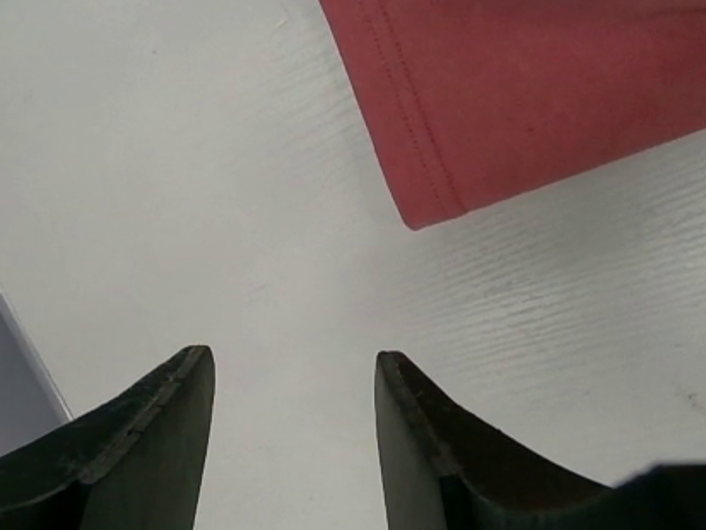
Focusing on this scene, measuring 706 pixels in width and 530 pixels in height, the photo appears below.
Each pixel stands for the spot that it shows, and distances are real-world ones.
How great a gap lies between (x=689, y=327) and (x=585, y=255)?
0.136 ft

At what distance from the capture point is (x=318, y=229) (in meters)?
0.26

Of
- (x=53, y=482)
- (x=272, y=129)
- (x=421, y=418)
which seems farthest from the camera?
(x=272, y=129)

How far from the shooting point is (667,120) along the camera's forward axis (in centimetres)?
20.8

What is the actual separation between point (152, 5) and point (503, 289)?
0.562ft

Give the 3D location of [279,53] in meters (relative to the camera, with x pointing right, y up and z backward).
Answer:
(-0.027, 0.077, -0.246)

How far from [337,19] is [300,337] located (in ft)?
0.41

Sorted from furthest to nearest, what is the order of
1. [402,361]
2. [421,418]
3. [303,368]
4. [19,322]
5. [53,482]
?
[19,322]
[303,368]
[402,361]
[421,418]
[53,482]

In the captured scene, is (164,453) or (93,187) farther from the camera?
(93,187)

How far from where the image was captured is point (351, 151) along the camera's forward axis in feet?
0.81

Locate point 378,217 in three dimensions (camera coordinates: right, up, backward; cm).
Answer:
(0.9, 1.7, -25.2)

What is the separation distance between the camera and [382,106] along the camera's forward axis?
22.4cm

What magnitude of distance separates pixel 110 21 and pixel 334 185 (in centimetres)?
11.3

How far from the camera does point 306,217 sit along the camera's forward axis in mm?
262

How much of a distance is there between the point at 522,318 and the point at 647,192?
6.0cm

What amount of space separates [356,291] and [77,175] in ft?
0.45

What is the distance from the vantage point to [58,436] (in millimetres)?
90

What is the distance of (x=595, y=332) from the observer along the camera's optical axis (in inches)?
9.41

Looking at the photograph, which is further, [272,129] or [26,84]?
[26,84]

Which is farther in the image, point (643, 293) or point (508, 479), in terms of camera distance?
point (643, 293)

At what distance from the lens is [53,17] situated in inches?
10.70

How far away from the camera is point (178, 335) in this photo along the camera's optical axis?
29.9 cm

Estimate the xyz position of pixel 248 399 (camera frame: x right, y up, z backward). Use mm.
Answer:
(-47, -60, -296)
